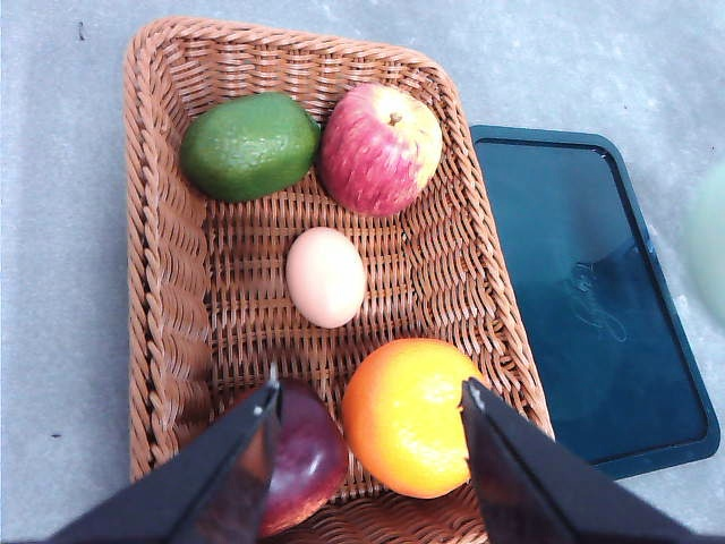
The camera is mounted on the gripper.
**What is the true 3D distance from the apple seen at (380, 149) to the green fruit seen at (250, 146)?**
6.9 cm.

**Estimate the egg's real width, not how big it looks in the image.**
4.4 cm.

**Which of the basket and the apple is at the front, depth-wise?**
The basket.

